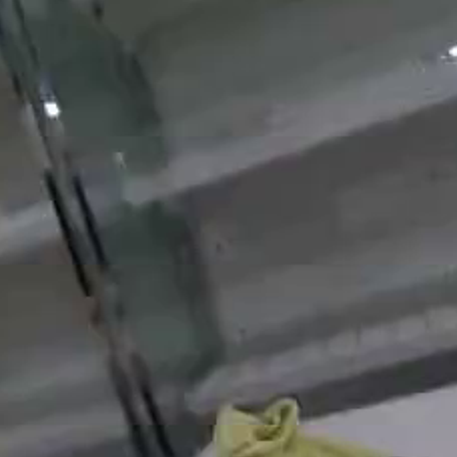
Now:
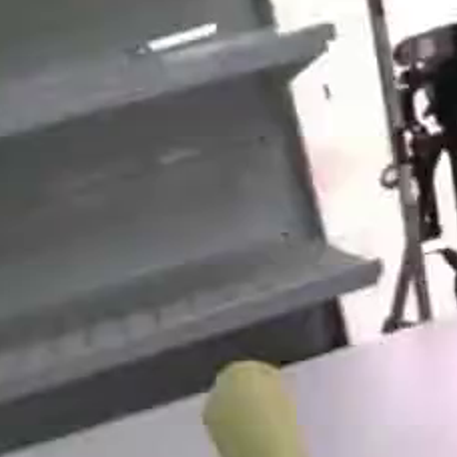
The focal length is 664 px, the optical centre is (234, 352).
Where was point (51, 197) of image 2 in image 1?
[379, 193]
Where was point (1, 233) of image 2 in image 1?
[331, 228]
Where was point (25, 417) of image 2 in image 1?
[344, 402]
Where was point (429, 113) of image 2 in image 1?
out of view
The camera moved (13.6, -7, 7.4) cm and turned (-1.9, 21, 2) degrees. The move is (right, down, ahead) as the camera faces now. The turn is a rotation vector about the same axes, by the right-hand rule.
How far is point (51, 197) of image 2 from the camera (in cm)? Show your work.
In image 1: (379, 193)
Lens distortion: small
With the camera's turn undone = (379, 193) rotated by (1.9, -21, -2) degrees = (127, 170)
Parallax in x = 127 - 51 = 76 px
Pixels from centre = 127 - 234 = -107 px
Depth = (focal length · move right - pixels from centre · move ahead) / parallax = (664 · 13.6 - (-107) · 7.4) / 76 = (9030.4 - (-791.8)) / 76 = 9822.2 / 76 = 129.2 cm
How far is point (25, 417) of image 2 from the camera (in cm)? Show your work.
In image 1: (344, 402)
Lens distortion: small
With the camera's turn undone = (344, 402) rotated by (1.9, -21, -2) degrees = (99, 380)
Parallax in x = 99 - 25 = 74 px
Pixels from centre = 99 - 234 = -135 px
Depth = (focal length · move right - pixels from centre · move ahead) / parallax = (664 · 13.6 - (-135) · 7.4) / 74 = (9030.4 - (-999)) / 74 = 10029.4 / 74 = 135.5 cm
